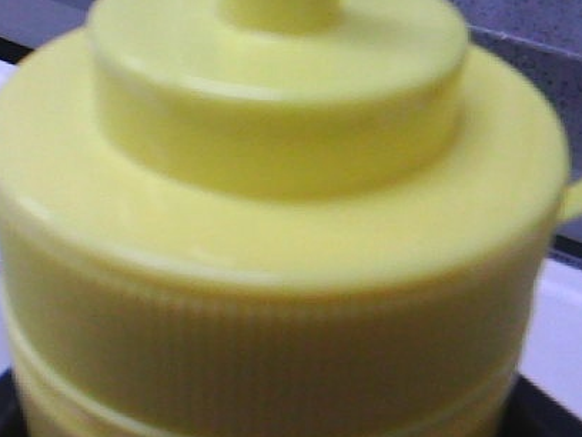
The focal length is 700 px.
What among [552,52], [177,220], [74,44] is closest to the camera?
[177,220]

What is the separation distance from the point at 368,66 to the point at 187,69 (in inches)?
0.63

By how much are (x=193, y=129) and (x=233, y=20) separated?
14mm

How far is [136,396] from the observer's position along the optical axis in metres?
0.06

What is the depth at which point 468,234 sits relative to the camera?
61 mm

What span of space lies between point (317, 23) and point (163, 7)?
0.02 meters

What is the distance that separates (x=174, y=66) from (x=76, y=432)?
1.51 inches

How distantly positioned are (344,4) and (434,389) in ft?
0.13

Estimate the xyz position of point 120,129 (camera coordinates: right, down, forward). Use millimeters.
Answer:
(-16, -8, 65)

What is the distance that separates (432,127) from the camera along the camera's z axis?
65mm

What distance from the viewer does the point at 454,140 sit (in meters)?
0.07

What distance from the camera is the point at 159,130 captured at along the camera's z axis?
0.203 feet

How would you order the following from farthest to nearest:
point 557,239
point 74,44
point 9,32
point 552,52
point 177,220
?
point 9,32, point 557,239, point 552,52, point 74,44, point 177,220

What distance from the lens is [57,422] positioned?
0.07 m

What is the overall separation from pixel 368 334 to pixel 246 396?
0.01 m

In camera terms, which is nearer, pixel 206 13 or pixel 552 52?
pixel 206 13

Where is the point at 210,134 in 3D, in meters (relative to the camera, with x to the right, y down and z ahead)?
(-0.007, -0.007, 0.060)

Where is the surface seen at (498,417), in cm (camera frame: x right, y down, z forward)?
(2.4, 2.3, 8.5)

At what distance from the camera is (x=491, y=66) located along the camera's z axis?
0.272 ft

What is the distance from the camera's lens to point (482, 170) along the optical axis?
67 millimetres

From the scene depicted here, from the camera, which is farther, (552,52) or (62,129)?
(552,52)

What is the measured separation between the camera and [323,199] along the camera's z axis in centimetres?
6.2

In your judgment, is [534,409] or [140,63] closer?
[140,63]
